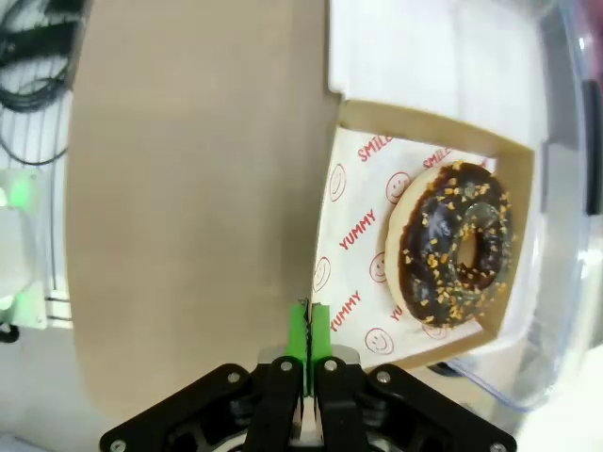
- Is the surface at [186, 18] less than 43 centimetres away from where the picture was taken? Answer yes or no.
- yes
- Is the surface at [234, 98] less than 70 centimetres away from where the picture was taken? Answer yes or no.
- yes
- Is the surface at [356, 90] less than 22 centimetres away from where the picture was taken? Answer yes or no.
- no
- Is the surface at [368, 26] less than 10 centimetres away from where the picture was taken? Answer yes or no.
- no
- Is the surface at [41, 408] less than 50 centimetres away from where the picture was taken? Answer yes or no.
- no
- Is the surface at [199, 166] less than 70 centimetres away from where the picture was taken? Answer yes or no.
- yes
